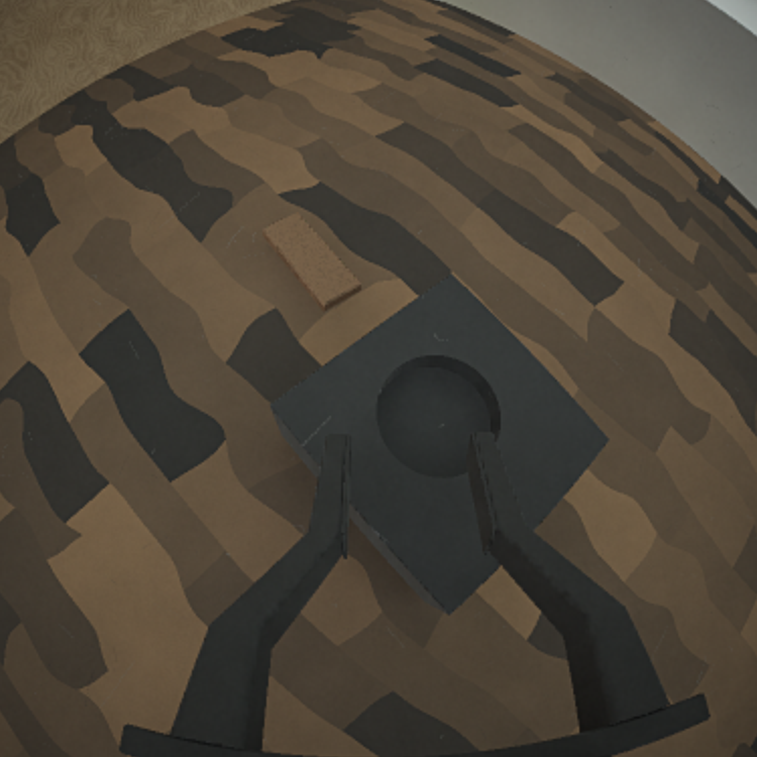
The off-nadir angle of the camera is 23°.
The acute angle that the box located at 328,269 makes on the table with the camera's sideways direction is 53°.
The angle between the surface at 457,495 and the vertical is 90°.
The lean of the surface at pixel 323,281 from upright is 89°.
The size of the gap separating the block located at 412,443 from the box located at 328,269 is 3 cm.
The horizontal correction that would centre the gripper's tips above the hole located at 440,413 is 2 cm.
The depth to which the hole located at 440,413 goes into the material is 1 cm.
